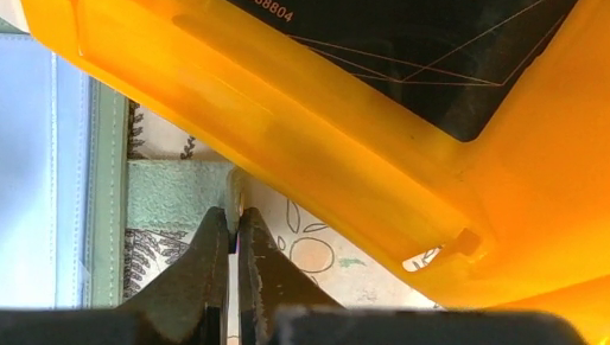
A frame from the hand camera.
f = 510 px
What's the camera's distance to pixel (86, 112)?
(1) 148 mm
(2) 265 mm
1

So how far away from us is pixel (14, 69) in this picture?
(1) 147 mm
(2) 75 mm
(3) 38 mm
1

Is pixel (30, 155) in excess of 270 mm from the lens?
(1) No
(2) Yes
1

Distance between pixel (71, 193) and pixel (86, 112) please
(1) 48 mm
(2) 167 mm
(3) 26 mm
(4) 90 mm
3

